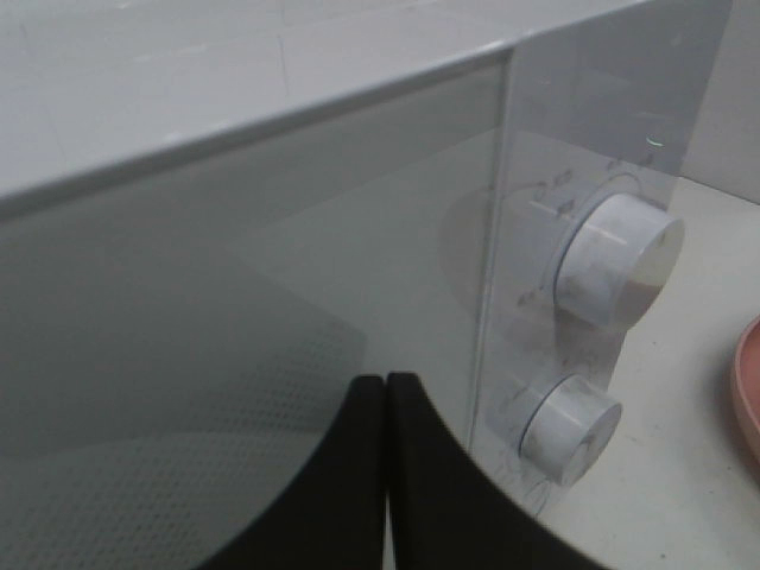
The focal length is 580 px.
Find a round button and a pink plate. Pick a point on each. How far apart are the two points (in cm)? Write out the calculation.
Round button: at (568, 432), depth ~ 19.7 cm
Pink plate: at (745, 379), depth ~ 36.1 cm
Gap across the image ~ 16.1 cm
Depth gap = 36.1 - 19.7 = 16.4 cm
Total distance = sqrt(gap across the image**2 + depth gap**2) = sqrt(16.1**2 + 16.4**2) = 23.0 cm
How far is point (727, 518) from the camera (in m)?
0.302
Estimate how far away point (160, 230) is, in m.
0.078
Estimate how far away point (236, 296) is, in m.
0.090
